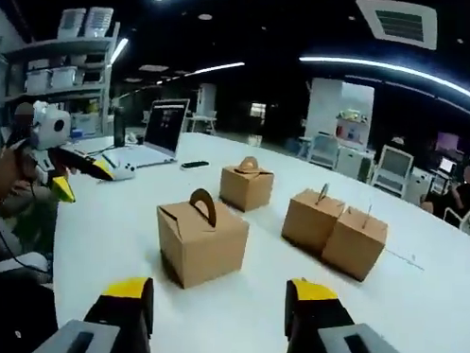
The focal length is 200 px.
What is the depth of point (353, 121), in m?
3.047
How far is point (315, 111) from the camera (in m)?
4.621
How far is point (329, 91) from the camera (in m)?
4.223
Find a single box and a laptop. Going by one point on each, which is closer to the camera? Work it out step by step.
Single box: pixel (247, 185), depth ~ 43.7 cm
Laptop: pixel (164, 130), depth ~ 86.5 cm
Comparison: 43.7 < 86.5
Answer: single box
